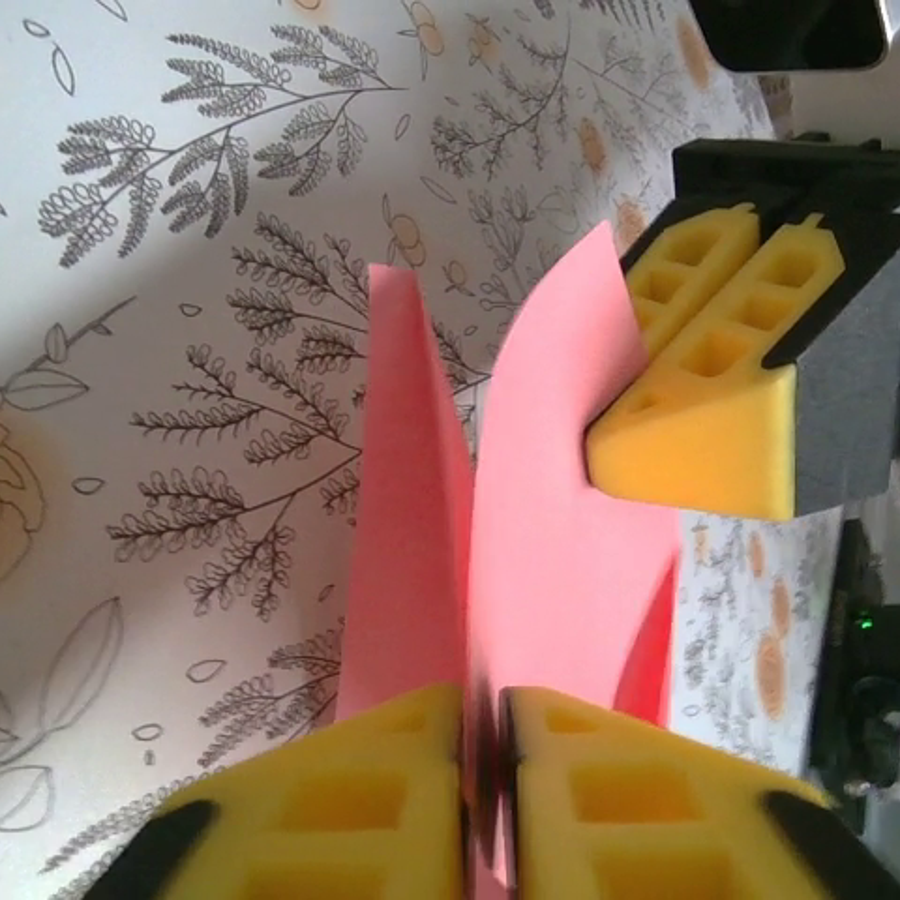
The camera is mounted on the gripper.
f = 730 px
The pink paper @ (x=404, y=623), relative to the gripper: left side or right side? left
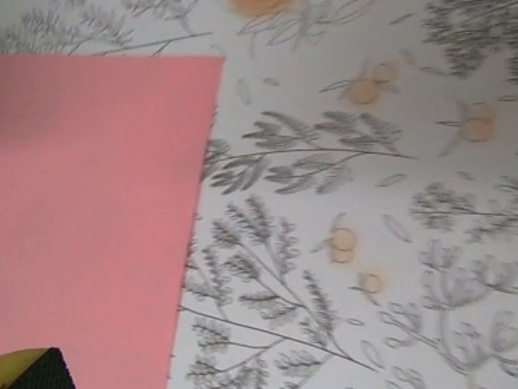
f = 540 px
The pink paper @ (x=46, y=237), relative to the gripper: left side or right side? left
